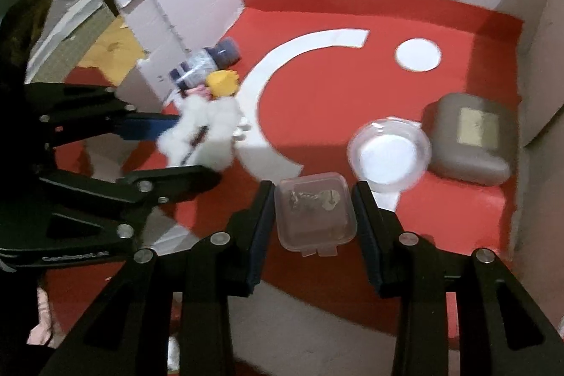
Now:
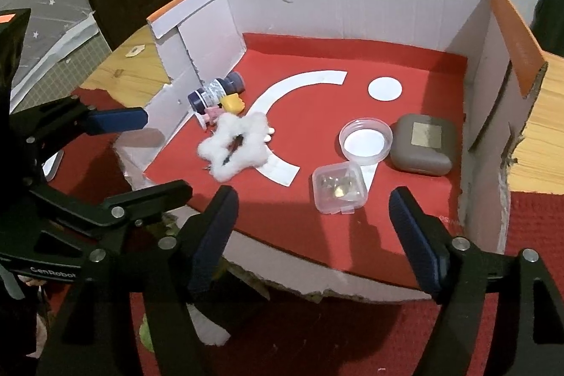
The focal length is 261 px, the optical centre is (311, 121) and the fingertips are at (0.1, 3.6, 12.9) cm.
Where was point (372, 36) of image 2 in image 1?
out of view
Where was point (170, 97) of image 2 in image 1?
[148, 74]
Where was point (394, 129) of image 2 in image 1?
[433, 116]
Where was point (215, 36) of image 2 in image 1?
out of view
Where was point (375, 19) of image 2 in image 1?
out of view
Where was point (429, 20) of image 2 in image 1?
out of view
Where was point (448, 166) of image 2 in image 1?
[505, 174]
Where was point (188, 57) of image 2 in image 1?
[168, 24]
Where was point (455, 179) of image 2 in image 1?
[510, 191]
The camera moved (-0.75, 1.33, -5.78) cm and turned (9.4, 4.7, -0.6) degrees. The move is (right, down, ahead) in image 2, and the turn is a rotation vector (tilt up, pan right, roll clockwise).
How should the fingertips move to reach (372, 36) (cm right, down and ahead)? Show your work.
In image 1: out of view, so can't triangulate
Depth ~ 24.4 cm
Right of the camera ~ 6.0 cm
Down from the camera ~ -8.5 cm
From the fingertips = (right, down, depth) - fingertips = (6.0, -8.5, 24.4) - (0.1, 3.6, 12.9) = (5.9, -12.1, 11.5) cm
Is that point where the fingertips would close? no
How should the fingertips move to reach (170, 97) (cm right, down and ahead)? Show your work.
In image 1: (148, 74)
Lens distortion: too large to triangulate
Depth ~ 23.1 cm
Right of the camera ~ -14.0 cm
Down from the camera ~ -2.4 cm
From the fingertips = (right, down, depth) - fingertips = (-14.0, -2.4, 23.1) - (0.1, 3.6, 12.9) = (-14.1, -6.0, 10.2) cm
Is that point where the fingertips would close? no
